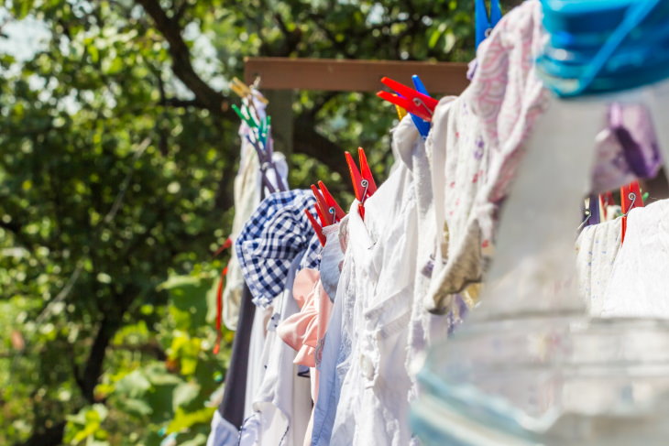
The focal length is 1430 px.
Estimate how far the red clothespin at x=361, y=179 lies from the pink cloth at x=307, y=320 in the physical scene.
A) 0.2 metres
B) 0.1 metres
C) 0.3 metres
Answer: A
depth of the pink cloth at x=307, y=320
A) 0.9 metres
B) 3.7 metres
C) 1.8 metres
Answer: C
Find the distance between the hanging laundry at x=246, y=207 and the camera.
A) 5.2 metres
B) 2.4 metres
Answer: B
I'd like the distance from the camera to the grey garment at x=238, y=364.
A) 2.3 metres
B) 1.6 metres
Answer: A
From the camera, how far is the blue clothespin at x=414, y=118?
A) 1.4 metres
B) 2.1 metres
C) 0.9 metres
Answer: A
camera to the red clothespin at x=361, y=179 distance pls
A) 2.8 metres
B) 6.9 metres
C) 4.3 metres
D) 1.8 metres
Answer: D
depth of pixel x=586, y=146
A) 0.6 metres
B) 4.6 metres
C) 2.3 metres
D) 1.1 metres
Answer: D
